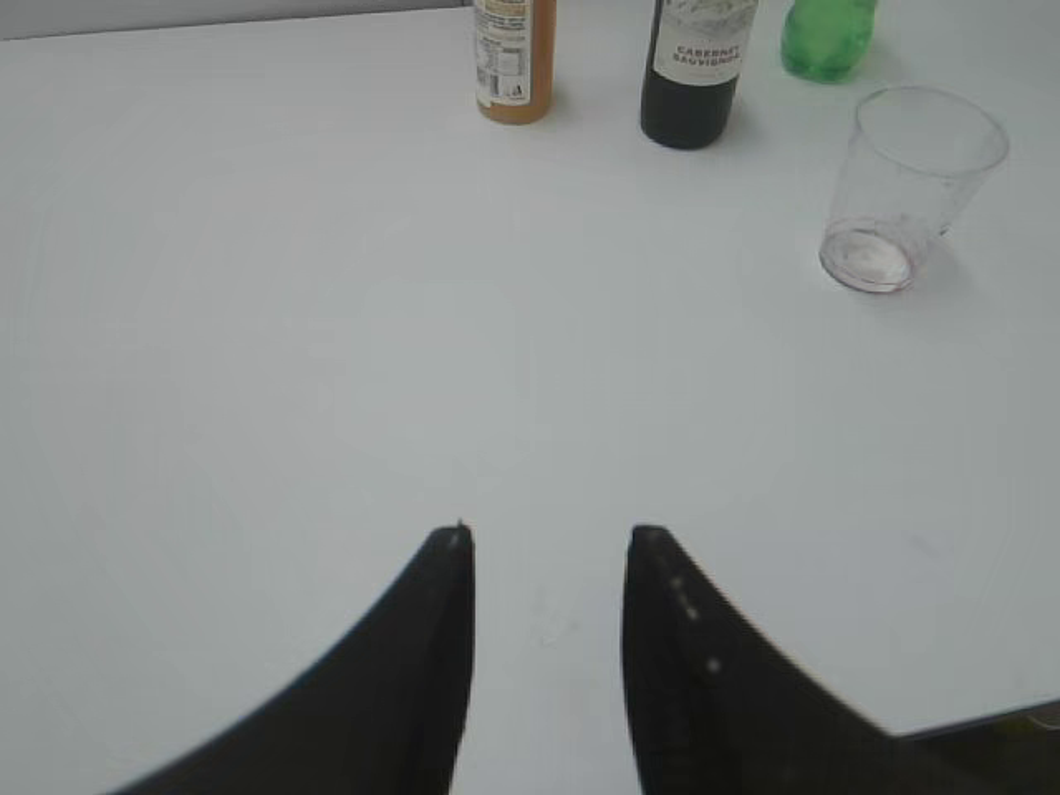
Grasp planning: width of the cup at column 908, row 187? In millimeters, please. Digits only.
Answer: 62
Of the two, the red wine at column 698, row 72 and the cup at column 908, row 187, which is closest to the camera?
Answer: cup
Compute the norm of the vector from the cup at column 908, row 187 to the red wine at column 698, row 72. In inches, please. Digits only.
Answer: 5.8
